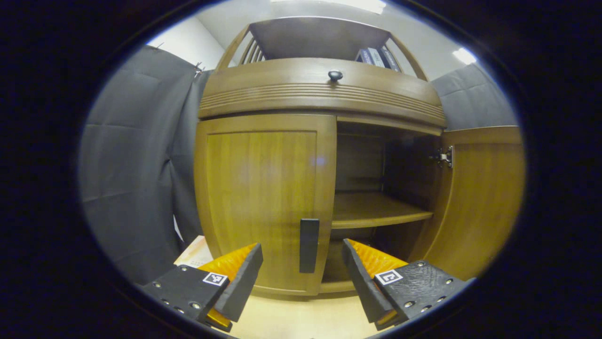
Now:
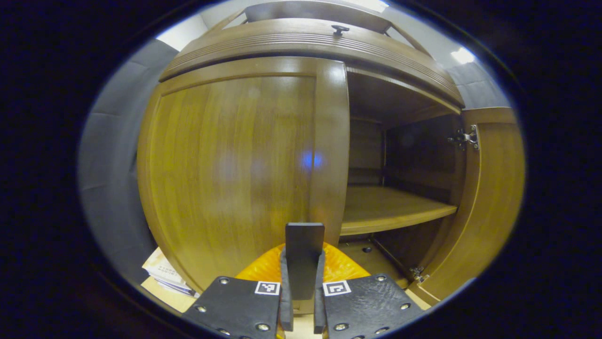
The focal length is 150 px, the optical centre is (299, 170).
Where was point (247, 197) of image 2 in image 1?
[278, 203]
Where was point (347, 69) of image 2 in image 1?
[338, 120]
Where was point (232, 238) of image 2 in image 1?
[267, 227]
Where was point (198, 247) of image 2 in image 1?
[241, 235]
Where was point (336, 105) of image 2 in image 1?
[329, 151]
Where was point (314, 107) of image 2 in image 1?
[315, 152]
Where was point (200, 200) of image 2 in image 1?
[248, 205]
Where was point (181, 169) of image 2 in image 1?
[235, 187]
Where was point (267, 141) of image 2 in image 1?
[289, 172]
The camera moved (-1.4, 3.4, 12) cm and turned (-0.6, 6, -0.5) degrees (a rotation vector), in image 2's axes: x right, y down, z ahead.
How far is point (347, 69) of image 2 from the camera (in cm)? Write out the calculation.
Match in image 1: (338, 120)
Lens distortion: too large to triangulate
Depth by eye ≈ 14.2 cm
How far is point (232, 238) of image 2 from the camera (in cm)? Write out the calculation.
Match in image 1: (267, 227)
Lens distortion: too large to triangulate
Depth by eye ≈ 14.7 cm
